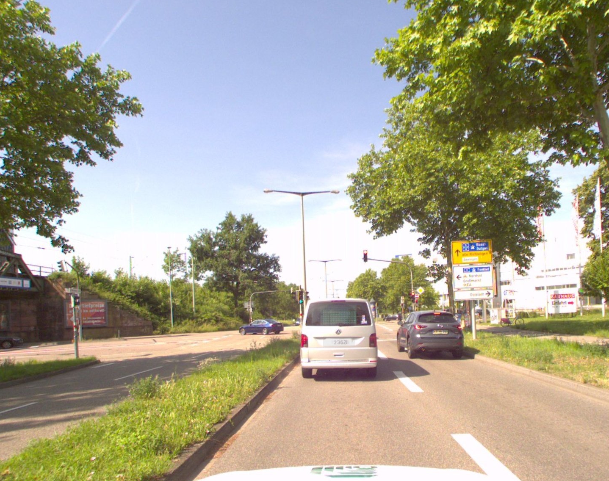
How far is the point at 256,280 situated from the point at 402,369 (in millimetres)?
69205

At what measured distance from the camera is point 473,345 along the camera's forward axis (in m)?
15.4

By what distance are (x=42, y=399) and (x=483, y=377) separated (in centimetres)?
989

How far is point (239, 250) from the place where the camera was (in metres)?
75.3

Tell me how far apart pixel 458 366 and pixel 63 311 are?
43.5m

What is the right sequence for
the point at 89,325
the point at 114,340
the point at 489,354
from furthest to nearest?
the point at 89,325
the point at 114,340
the point at 489,354

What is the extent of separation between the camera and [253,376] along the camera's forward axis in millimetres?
8099

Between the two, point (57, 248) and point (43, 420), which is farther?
point (57, 248)

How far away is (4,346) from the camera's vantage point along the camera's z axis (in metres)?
32.1

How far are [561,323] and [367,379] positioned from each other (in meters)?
24.1

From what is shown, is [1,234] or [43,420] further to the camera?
[1,234]

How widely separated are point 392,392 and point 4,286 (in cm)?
4245

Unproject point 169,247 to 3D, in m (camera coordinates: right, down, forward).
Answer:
(-15.70, 0.98, 50.52)

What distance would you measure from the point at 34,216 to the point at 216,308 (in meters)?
48.2

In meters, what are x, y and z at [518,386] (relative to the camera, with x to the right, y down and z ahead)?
(4.47, 2.95, 7.86)

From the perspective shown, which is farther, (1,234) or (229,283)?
(229,283)

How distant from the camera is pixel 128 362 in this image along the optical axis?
1781cm

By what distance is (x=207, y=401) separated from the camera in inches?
242

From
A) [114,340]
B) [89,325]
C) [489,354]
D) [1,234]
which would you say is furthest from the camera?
[89,325]

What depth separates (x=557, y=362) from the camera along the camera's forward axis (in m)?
9.84

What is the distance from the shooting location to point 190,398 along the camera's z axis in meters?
5.69

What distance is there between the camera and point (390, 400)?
682 cm

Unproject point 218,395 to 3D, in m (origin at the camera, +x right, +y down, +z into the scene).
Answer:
(-1.38, 2.47, 6.50)
